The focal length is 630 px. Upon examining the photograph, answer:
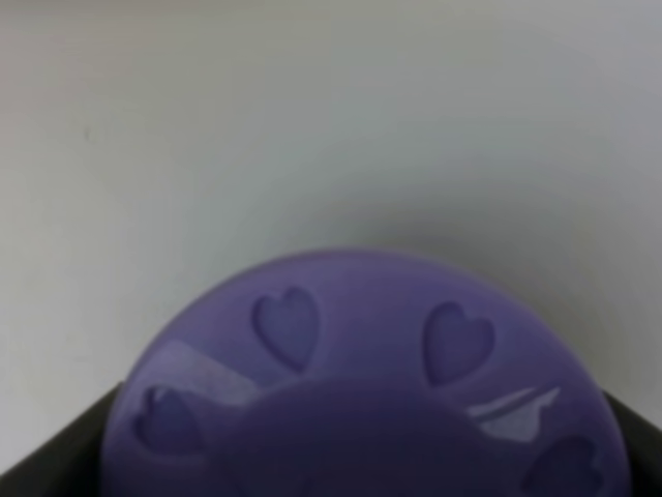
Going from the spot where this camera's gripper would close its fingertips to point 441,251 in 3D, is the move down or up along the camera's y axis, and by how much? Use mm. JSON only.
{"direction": "up", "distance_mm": 30}

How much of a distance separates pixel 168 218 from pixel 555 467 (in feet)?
0.34

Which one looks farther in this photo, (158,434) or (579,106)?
(579,106)

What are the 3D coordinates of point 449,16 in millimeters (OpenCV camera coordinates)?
(26, -53, 144)

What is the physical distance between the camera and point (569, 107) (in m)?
0.14

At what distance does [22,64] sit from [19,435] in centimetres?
9.1

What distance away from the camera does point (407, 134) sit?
147 mm

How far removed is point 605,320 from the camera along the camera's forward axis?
5.87 inches

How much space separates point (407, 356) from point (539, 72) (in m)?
0.09

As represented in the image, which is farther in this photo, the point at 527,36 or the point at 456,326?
the point at 527,36

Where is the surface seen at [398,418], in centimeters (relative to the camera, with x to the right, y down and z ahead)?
(0.8, 2.1, 8.0)

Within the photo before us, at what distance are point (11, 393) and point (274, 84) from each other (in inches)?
3.96

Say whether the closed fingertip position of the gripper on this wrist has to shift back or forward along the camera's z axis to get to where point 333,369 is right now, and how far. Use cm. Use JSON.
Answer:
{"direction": "back", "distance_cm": 4.0}

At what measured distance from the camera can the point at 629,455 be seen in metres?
0.09

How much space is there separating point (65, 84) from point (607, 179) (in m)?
0.13

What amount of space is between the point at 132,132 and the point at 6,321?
2.23 inches

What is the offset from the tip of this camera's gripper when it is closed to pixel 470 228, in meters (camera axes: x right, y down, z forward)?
(0.030, -0.035, 0.028)

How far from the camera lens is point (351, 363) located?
81 millimetres

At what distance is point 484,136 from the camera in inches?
5.75

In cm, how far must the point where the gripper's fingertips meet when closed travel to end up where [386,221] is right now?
4.8

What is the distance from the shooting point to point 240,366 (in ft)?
0.27

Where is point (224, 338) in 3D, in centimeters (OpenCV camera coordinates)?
(-1.4, 1.1, 8.3)

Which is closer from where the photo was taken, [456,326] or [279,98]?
[456,326]

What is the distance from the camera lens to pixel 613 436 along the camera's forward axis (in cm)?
9.1

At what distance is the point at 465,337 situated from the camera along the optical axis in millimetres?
83
